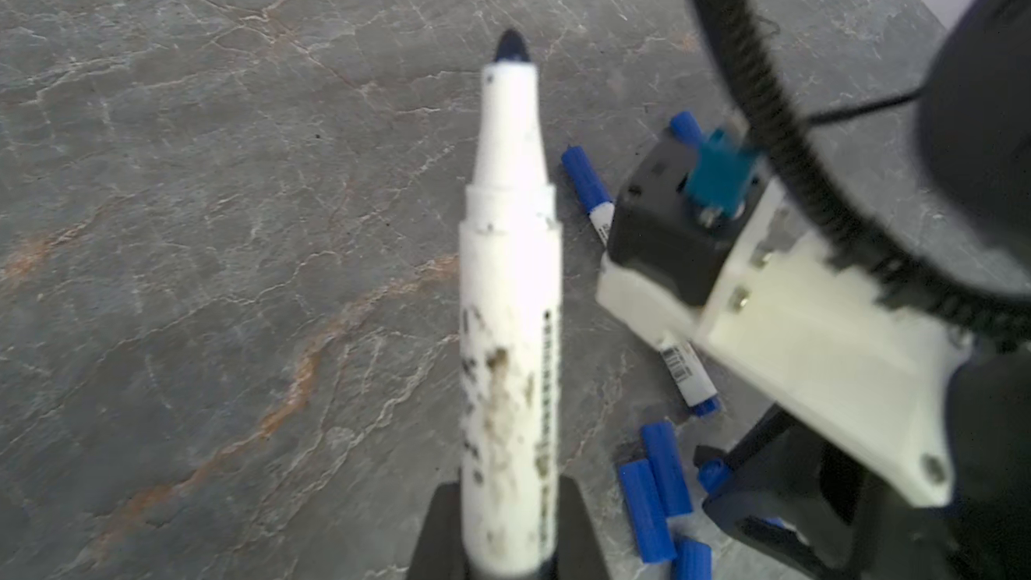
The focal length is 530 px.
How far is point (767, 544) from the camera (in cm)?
18.8
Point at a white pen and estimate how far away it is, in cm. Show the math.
Pixel: (502, 284)
Endpoints: (461, 360), (559, 360)
Size in the image = 559 − 461 = 98 px
True size ≈ 1.1 cm
Depth = focal length × true size ÷ size in the image = 530 × 1.1 ÷ 98 = 5.9 cm
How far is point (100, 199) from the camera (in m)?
0.218
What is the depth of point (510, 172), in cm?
5.9
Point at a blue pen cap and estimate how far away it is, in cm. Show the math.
Pixel: (590, 189)
Endpoints: (567, 150), (598, 205)
Size in the image = √((598 − 567)² + (205 − 150)²) = 63 px
True size ≈ 3.3 cm
Depth = focal length × true size ÷ size in the image = 530 × 3.3 ÷ 63 = 27.8 cm
